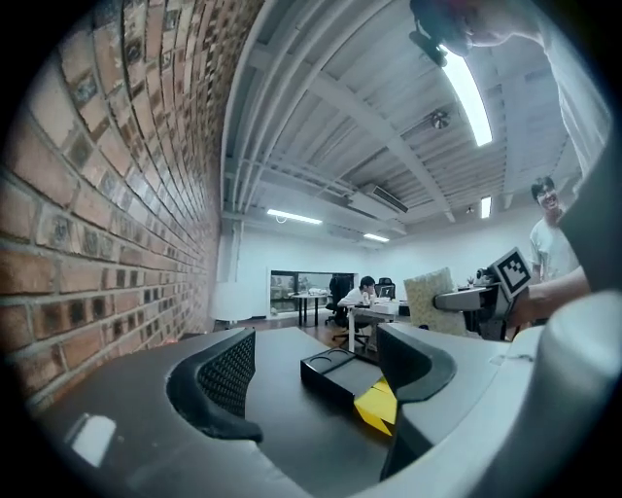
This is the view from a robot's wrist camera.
Please tell me the depth of the black box near (334, 374) as seen from the camera. Report lengths in feet. -> 1.4 feet
How far is the spot at pixel (252, 232) from me, looking through this camera, in feet? -> 12.1 feet
Going by depth from the camera, is the spot at pixel (312, 171) the nearer one relative to the spot at pixel (312, 255)? Return a boolean. -> true
In this picture, how far from the camera is the spot at pixel (348, 367), in feet? -> 1.5 feet
What's the distance between the spot at pixel (449, 239) and the black box near (334, 374), in feet? -> 15.4 feet
Quick one: depth of the spot at pixel (449, 239), in feet? -> 10.6 feet
Give me the direct distance from the spot at pixel (383, 150) to the spot at pixel (348, 367). Report lengths in feet. -> 8.2 feet
